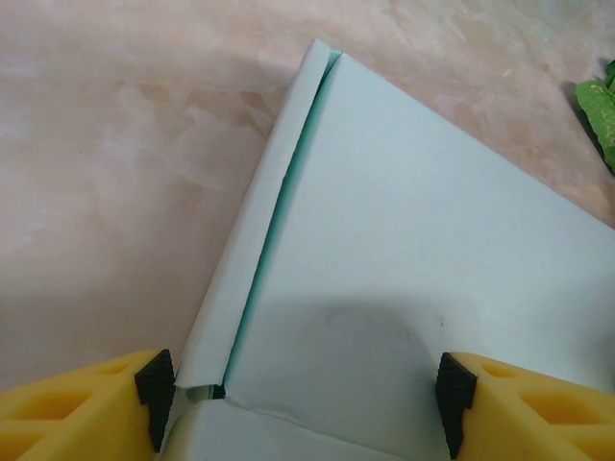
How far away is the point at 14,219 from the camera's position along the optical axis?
100 mm

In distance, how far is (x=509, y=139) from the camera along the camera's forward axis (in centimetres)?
21.5

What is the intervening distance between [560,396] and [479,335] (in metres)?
0.033

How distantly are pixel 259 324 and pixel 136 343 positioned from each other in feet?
0.148

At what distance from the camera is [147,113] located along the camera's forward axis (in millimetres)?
126

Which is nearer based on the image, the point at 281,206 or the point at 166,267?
the point at 281,206

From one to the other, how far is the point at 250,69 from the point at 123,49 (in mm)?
46

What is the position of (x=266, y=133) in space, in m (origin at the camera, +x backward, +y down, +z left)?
(-0.144, -0.038, 0.013)

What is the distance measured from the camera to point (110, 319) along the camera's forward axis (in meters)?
0.102

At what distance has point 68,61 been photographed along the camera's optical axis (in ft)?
0.392

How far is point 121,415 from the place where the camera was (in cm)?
7.0

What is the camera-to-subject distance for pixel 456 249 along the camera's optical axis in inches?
4.27

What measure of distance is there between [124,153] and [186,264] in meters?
0.041

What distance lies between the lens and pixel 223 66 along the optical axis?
0.476 feet

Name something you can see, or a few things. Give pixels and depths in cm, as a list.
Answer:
- paper box (404,250): 10.0 cm

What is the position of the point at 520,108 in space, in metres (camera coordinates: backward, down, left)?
(-0.232, -0.078, -0.136)

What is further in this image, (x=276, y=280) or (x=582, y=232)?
(x=582, y=232)

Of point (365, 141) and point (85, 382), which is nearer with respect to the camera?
point (85, 382)
